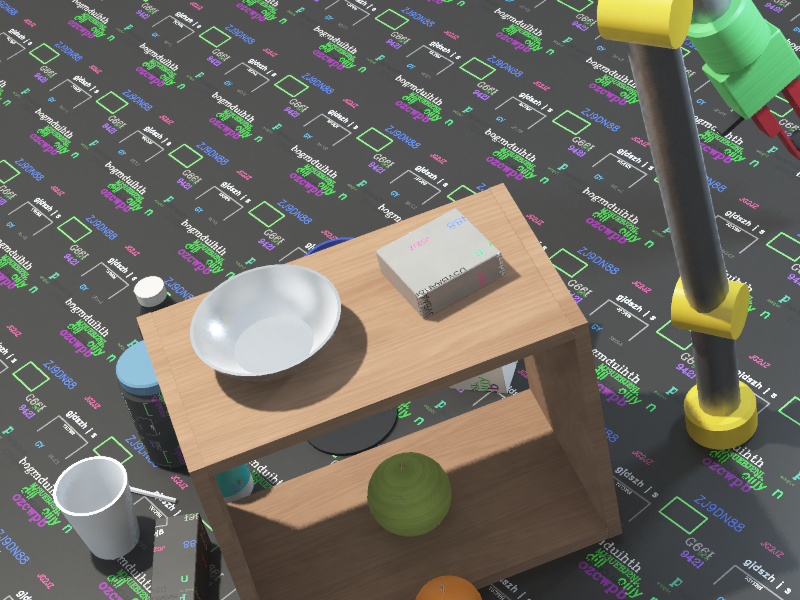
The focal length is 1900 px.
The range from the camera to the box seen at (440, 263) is one hundred sixty-one centimetres.
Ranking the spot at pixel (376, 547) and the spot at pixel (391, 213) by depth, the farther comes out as the spot at pixel (391, 213).
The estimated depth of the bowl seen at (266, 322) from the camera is one hundred sixty-four centimetres.
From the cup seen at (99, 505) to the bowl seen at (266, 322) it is thirty-five centimetres.
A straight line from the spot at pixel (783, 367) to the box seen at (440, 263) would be forty-four centimetres long.
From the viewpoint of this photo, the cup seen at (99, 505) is one hundred eighty-eight centimetres away.
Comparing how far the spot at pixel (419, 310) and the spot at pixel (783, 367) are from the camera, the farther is the spot at pixel (783, 367).
